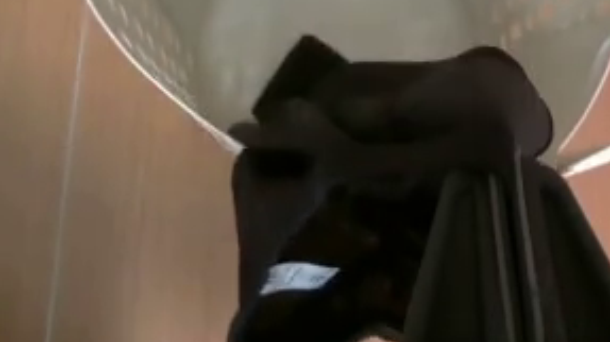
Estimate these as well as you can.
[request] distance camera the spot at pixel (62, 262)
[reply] ~77.7 cm.
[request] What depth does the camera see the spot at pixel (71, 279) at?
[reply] ~77.5 cm.
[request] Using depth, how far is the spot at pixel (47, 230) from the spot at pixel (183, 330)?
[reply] ~17.5 cm.
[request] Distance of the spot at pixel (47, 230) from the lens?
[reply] ~78.3 cm.
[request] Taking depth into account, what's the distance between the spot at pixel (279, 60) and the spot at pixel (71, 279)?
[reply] ~32.1 cm.
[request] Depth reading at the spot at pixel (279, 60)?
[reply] ~80.0 cm.
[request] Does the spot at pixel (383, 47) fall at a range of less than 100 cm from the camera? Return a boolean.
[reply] True
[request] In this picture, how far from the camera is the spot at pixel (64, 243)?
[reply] ~78.1 cm.
